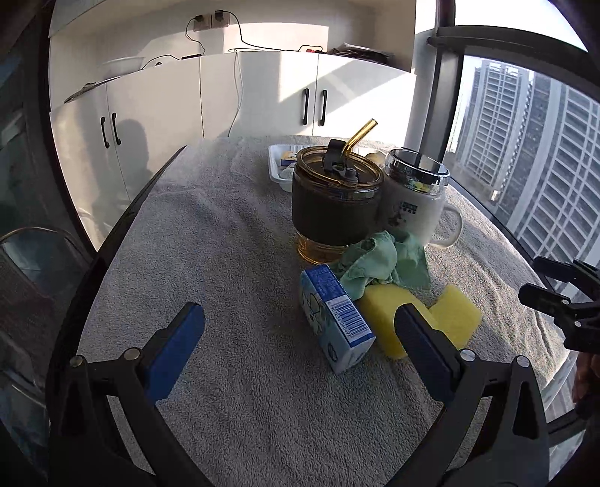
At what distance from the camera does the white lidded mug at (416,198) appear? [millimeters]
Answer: 207
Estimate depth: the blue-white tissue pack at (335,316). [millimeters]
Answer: 148
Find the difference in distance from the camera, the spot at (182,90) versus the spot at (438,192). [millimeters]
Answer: 371
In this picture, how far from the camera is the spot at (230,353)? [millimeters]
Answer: 171
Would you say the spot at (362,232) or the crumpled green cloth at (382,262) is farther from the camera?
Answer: spot at (362,232)
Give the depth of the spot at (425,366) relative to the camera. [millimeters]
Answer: 70
